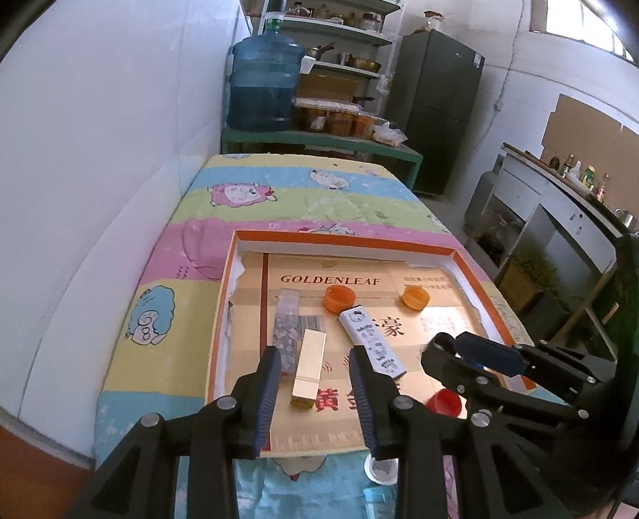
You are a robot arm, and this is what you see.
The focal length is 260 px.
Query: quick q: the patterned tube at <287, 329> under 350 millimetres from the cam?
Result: yes
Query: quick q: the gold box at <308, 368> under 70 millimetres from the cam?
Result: no
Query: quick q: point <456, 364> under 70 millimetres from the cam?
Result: no
